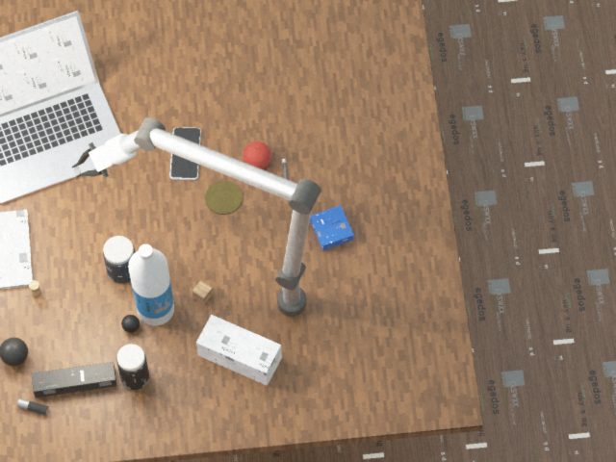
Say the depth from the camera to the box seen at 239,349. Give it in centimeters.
513 centimeters

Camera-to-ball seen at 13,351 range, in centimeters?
515 centimeters

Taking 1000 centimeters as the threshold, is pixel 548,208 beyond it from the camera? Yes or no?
No

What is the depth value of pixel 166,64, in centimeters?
556 centimeters

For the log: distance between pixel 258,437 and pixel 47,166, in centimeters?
87 centimeters

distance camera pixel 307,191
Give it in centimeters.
472 centimeters

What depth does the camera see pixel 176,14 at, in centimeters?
563 centimeters

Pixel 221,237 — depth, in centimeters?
535 centimeters

